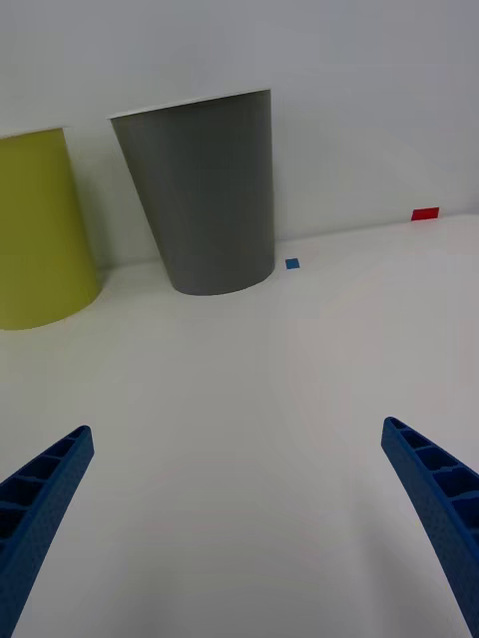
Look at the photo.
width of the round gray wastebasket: 16.5 cm
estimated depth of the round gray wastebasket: 45.0 cm
